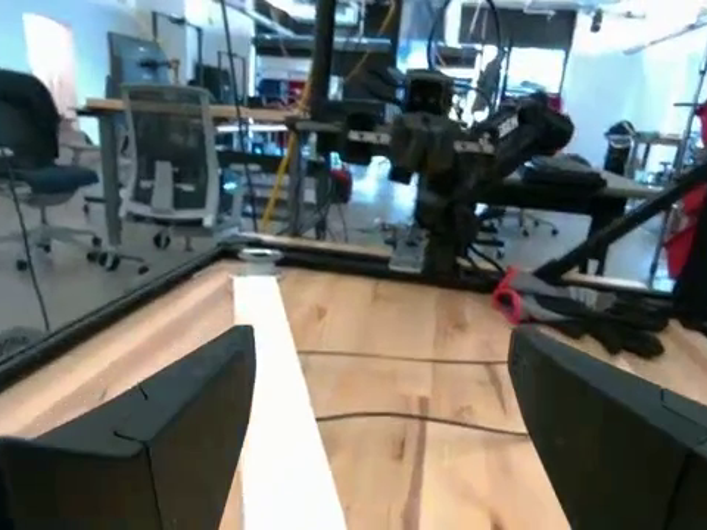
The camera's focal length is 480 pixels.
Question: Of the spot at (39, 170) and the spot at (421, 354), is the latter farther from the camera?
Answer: No

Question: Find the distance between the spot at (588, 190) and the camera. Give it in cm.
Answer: Around 99.0 centimetres

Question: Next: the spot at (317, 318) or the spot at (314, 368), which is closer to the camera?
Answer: The spot at (314, 368)

